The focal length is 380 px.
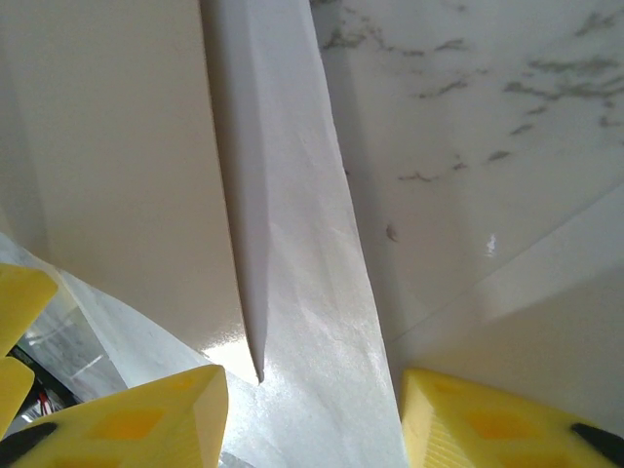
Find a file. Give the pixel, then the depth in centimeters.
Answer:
(146, 175), 11.1 centimeters

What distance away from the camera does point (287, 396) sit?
130 millimetres

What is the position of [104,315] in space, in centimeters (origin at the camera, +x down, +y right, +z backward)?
(4.2, -11.1, -20.4)

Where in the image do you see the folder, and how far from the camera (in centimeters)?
(107, 166), 12.1 centimeters

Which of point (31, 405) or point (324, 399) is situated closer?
point (324, 399)

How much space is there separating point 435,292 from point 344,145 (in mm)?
33

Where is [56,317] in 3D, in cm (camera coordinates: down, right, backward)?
(5.8, -18.4, -27.3)

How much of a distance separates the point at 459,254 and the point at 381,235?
0.01 m

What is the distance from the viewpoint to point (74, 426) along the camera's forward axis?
6.3cm

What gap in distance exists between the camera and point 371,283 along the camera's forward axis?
0.08 m

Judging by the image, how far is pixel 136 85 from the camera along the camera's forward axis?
0.306 feet

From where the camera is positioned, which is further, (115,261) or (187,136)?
(115,261)

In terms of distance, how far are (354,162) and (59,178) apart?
0.428 ft

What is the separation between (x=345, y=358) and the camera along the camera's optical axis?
0.10 metres

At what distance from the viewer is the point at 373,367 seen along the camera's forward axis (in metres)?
0.10

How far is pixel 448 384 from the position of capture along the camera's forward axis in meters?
0.08

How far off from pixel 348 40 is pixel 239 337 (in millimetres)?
98

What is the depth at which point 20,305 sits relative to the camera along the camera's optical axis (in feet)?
0.69

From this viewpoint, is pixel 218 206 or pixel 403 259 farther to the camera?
pixel 218 206
